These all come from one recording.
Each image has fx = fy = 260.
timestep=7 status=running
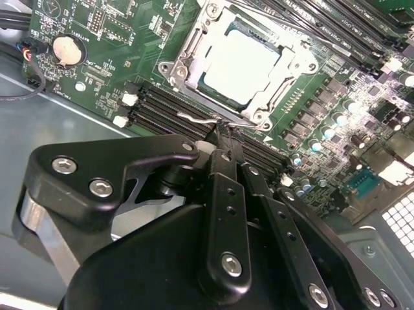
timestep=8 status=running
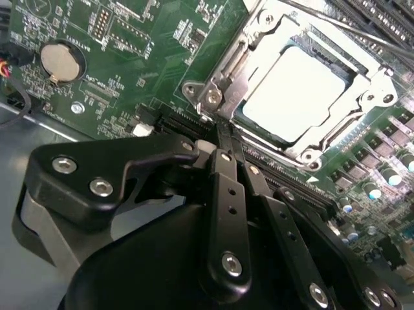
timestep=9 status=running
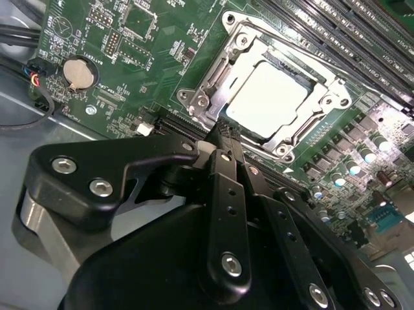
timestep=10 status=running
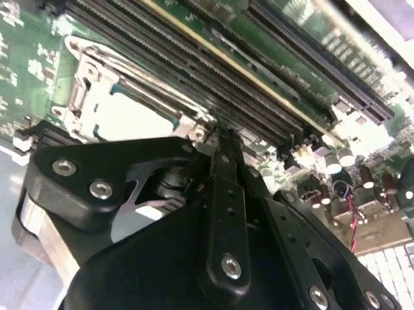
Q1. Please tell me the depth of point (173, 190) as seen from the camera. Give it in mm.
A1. 113

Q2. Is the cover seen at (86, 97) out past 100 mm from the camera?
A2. Yes

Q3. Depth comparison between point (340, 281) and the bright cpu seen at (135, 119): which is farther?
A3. bright cpu seen at (135, 119)

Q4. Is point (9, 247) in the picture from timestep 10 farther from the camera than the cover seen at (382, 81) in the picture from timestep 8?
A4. Yes

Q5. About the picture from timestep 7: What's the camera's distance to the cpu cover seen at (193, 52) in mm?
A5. 180

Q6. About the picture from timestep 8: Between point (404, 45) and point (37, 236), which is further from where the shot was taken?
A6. point (404, 45)

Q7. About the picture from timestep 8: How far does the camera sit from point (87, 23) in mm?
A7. 128

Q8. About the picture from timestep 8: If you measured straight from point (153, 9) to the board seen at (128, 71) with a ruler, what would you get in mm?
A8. 34

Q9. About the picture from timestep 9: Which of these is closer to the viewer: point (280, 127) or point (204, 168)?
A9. point (204, 168)

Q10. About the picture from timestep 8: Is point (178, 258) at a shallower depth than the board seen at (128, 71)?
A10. Yes

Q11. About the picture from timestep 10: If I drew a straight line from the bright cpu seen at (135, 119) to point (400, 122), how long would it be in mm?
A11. 146

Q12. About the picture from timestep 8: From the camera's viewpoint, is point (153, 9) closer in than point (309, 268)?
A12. No

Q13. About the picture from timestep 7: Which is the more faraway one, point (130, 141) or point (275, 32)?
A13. point (275, 32)

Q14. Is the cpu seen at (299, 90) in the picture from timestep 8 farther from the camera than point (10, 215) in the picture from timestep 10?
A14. No

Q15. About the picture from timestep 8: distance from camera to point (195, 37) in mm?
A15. 129

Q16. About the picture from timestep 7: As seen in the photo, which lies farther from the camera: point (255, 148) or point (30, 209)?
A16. point (255, 148)

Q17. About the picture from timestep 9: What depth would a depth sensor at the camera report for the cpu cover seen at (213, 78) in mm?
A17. 163

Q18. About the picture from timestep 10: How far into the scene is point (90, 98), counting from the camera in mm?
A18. 148

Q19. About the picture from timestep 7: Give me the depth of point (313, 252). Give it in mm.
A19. 97

